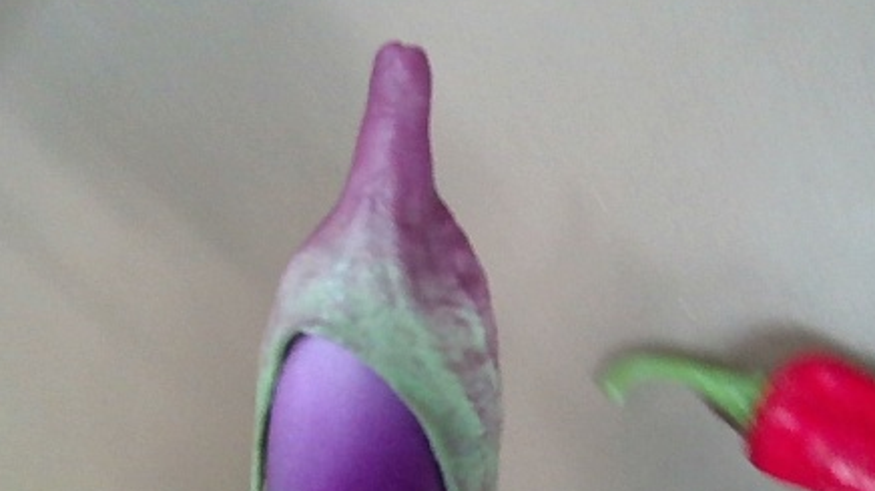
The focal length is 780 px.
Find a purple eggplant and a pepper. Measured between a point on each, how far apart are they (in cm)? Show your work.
Purple eggplant: pixel (378, 425), depth: about 10.6 cm
Pepper: pixel (827, 427), depth: about 23.0 cm
Offset in the image plane: about 12.7 cm
Depth offset = 23.0 - 10.6 = 12.4 cm
Distance = sqrt(offset in the image plane^2 + depth offset^2) = sqrt(12.7^2 + 12.4^2) = 17.7 cm
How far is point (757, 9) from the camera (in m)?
0.224
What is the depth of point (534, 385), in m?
0.274
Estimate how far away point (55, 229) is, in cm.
29.7
